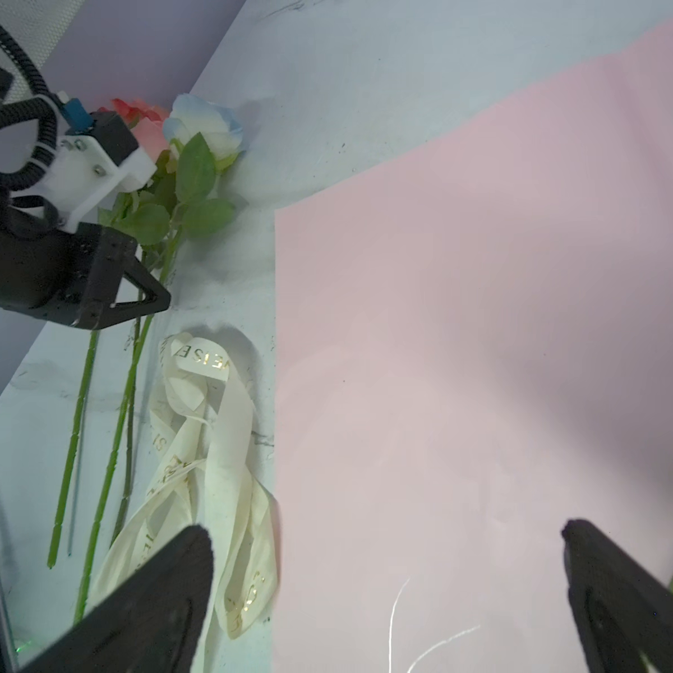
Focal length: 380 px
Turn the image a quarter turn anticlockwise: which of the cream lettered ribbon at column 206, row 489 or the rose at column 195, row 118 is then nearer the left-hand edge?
The rose
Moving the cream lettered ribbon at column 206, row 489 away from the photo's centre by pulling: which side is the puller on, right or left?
Left
